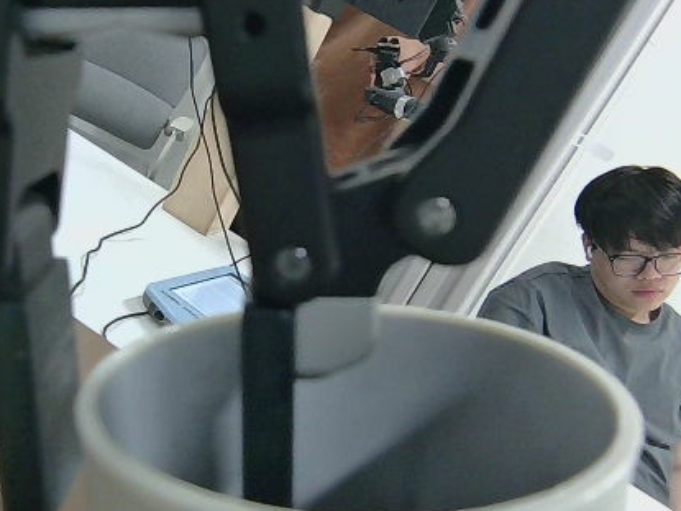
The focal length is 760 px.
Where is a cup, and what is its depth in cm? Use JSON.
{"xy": [463, 459], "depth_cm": 14.5}
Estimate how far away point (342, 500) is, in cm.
15.9
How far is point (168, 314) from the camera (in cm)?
88.4
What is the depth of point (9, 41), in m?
0.10
